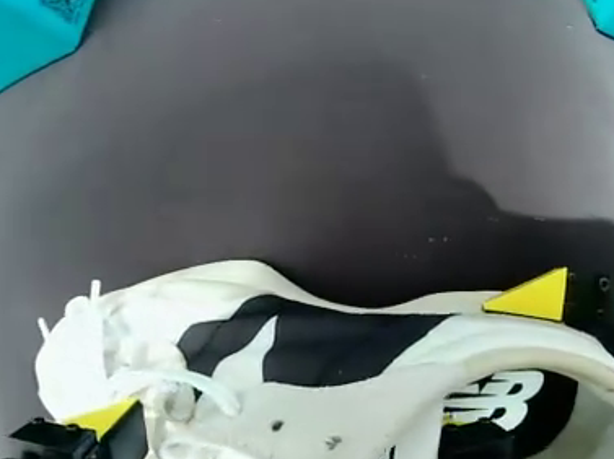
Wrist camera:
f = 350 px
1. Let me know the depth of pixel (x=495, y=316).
106 millimetres
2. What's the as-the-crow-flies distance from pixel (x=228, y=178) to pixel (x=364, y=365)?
129 millimetres
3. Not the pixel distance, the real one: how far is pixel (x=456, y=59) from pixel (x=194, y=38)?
163 millimetres
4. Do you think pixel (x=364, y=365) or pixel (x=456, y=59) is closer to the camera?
pixel (x=364, y=365)
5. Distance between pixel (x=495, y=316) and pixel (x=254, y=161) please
137 millimetres
